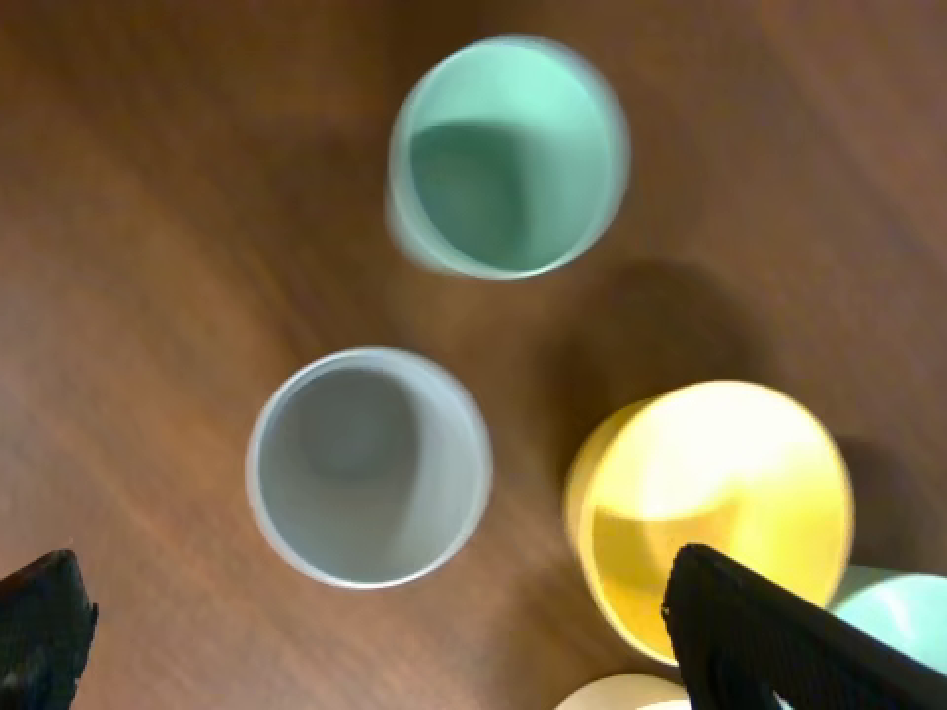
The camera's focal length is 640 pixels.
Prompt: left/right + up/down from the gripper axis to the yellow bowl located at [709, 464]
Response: right by 159 mm, down by 113 mm

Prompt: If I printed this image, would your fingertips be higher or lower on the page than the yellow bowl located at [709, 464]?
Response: lower

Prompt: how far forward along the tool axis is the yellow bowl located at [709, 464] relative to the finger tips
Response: 188 mm

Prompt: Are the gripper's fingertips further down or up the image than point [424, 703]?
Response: up

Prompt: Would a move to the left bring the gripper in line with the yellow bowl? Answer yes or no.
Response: no

